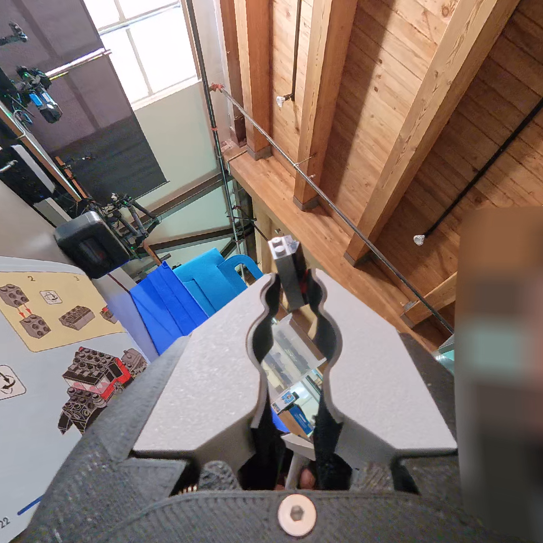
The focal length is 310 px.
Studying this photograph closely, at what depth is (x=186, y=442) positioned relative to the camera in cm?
6.3

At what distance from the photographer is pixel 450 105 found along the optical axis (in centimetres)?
240.3

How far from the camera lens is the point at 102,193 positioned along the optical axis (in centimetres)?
465.6

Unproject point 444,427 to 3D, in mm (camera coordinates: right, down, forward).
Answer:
(39, 35, 61)

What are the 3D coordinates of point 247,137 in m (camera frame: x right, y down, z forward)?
(-0.314, -2.029, 5.202)

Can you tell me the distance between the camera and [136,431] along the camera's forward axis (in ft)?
0.22

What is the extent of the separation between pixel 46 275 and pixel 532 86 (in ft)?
9.28

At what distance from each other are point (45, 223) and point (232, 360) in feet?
1.56

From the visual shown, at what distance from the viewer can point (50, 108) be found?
7.370 feet

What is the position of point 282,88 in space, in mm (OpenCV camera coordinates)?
(190, -2297, 4302)

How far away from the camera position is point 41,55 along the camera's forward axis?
3.32 m

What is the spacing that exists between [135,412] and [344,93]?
3.92m

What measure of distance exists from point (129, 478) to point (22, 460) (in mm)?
100

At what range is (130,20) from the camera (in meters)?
3.71

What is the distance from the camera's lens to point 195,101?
15.633 feet

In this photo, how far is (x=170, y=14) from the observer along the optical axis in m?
3.93

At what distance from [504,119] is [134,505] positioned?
2.98 metres
